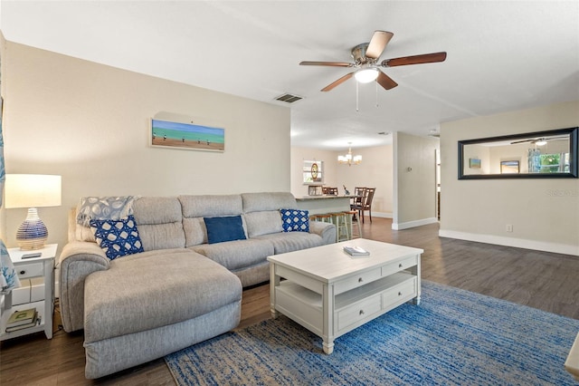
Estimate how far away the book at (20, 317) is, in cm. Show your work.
Endpoints: (7, 320), (36, 314)
Real size ≈ 21.4 cm
Apparent size = √((36 − 7)² + (320 − 314)²) = 30 px
Focal length ≈ 270 px
Distance from the camera = focal length × real size ÷ apparent size = 270 × 21.4 ÷ 30 = 192.6 cm
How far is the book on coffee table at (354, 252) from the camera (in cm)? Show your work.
Endpoints: (344, 251), (369, 252)
Real size ≈ 21.5 cm
Apparent size = √((369 − 344)² + (252 − 251)²) = 25 px
Distance from the camera = focal length × real size ÷ apparent size = 270 × 21.5 ÷ 25 = 232.2 cm
